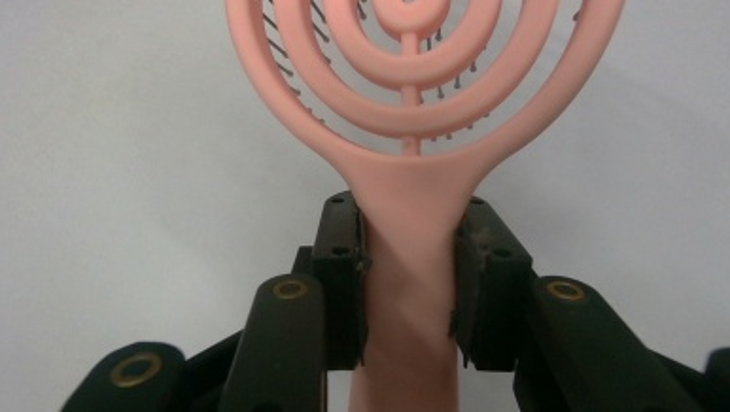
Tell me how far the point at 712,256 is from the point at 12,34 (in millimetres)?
321

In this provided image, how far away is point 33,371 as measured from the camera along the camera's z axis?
14.2 cm

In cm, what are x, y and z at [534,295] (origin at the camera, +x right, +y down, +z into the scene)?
(2.9, 1.5, 7.0)

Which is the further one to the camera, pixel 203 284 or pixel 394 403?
pixel 203 284

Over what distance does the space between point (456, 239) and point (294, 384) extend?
48 mm

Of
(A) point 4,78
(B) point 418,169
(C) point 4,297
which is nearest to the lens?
(B) point 418,169

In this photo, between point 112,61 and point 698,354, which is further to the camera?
point 112,61

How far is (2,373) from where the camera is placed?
0.141m

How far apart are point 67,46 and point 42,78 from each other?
0.064 ft

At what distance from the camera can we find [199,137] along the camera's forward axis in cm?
17.5

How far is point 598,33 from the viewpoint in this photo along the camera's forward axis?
7.5 centimetres

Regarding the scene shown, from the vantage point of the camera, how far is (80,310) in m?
0.149

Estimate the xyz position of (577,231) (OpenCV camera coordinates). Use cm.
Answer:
(8.6, 1.0, 16.6)

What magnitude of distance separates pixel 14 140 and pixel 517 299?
0.206 metres

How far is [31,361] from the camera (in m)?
0.143

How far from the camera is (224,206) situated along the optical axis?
165 mm

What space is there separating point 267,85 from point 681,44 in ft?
0.713

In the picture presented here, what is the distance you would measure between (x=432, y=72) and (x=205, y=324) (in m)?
0.120

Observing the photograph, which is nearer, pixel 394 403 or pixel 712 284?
pixel 394 403

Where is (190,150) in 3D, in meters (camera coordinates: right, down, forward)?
(-0.074, -0.024, 0.173)

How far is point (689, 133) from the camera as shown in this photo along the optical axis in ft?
0.602

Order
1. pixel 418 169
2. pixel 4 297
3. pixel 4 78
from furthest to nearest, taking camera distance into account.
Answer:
pixel 4 78 > pixel 4 297 > pixel 418 169

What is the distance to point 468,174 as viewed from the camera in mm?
84
